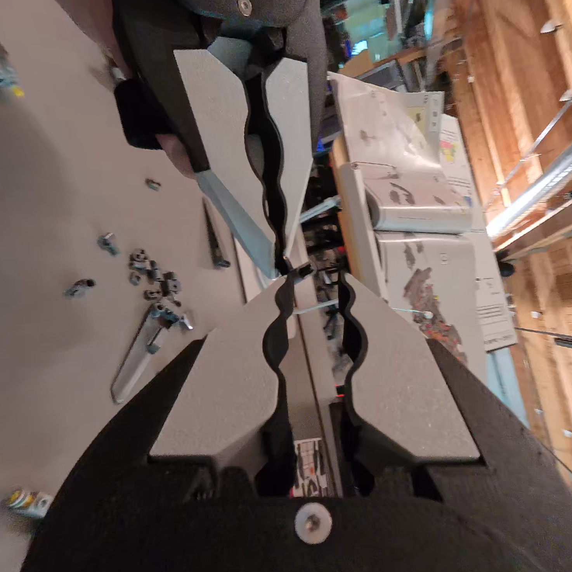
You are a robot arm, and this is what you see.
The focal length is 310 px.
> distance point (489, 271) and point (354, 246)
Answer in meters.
about 0.281 m
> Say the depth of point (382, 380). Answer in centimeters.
about 7.6 cm
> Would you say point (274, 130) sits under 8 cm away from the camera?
no
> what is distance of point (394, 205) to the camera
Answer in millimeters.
about 412 mm
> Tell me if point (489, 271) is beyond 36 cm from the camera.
yes
